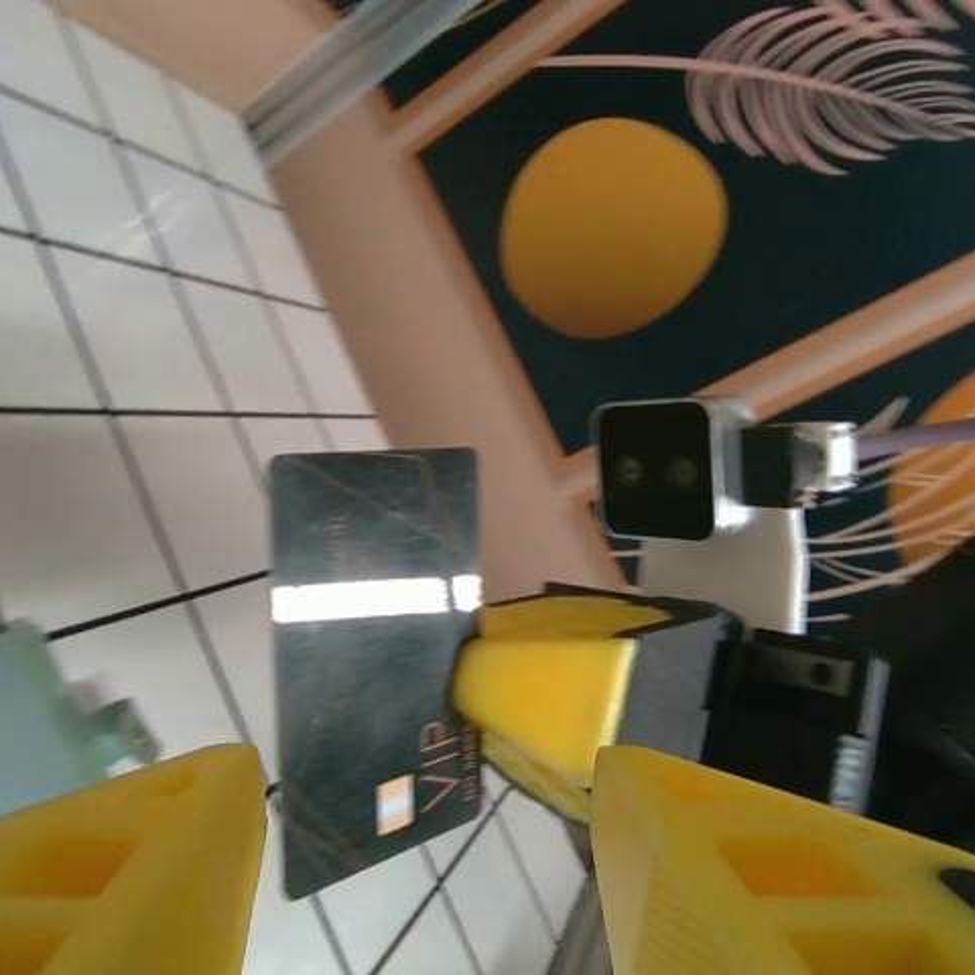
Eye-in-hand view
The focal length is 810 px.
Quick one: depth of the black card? Estimated at 162 millimetres.
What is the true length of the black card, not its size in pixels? About 83 millimetres, I think.
